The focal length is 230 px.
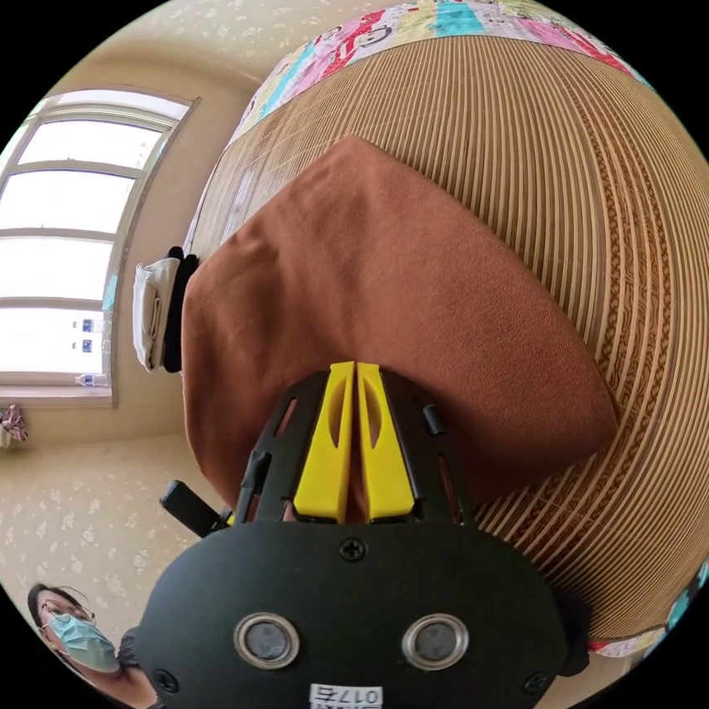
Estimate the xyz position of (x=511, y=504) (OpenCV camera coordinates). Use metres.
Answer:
(0.133, 0.121, 0.140)

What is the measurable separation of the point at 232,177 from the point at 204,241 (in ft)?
0.706

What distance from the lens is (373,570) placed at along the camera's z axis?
0.120ft

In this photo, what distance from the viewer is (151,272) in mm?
494

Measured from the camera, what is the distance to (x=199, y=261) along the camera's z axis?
586mm

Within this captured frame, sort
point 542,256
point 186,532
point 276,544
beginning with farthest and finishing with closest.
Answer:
point 186,532, point 542,256, point 276,544

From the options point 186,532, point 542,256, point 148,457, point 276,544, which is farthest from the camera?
point 148,457

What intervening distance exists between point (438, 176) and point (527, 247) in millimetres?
111

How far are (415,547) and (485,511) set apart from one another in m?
0.175

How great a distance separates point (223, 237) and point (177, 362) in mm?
376

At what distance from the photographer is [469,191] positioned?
0.165m

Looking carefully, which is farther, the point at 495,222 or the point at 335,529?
the point at 495,222

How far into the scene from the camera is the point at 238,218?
17.27 inches

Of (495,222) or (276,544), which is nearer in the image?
(276,544)

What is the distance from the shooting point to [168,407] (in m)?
1.185

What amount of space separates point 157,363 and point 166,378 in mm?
894

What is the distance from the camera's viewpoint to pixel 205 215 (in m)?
0.622

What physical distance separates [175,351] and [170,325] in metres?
0.079

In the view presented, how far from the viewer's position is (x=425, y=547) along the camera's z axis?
41 millimetres

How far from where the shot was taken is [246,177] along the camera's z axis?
0.454 metres

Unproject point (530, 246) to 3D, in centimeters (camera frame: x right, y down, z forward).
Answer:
(13.8, -8.7, 14.0)

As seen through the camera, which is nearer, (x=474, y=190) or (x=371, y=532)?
(x=371, y=532)

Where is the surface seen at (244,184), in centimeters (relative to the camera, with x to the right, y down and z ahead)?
(-27.1, -43.4, 45.1)
